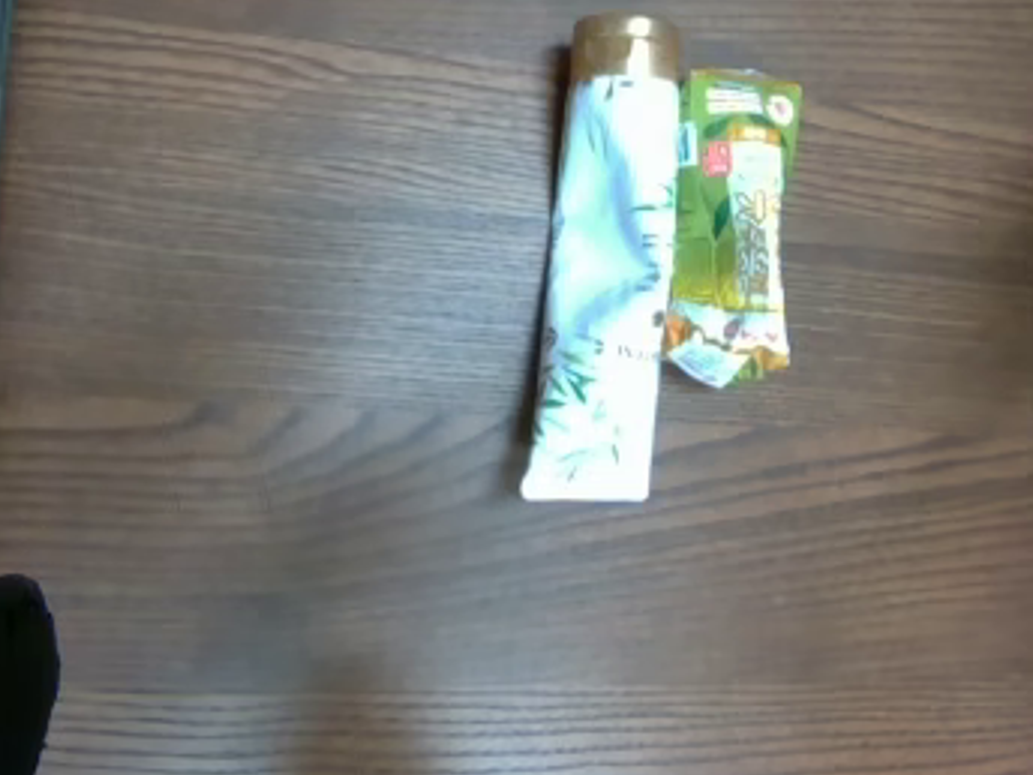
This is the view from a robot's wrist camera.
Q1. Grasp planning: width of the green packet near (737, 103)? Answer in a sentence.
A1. From the image, the width of the green packet near (737, 103) is estimated at 5 cm.

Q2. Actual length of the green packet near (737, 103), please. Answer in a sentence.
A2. The longest side of the green packet near (737, 103) is approximately 14 cm.

